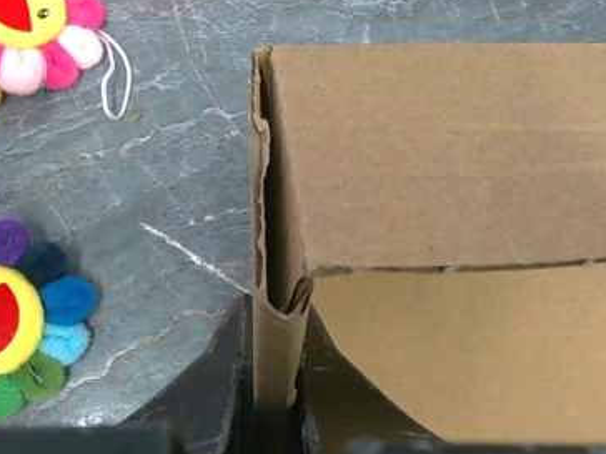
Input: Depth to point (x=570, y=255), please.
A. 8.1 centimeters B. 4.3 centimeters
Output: A
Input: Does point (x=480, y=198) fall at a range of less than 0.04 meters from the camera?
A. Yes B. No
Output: B
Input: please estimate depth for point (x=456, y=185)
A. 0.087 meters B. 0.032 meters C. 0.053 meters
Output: A
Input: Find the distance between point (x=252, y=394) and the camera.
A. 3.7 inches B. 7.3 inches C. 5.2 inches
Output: A
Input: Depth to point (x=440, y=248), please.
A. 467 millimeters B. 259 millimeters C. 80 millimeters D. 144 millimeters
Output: C
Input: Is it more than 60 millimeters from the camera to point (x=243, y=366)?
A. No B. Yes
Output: B
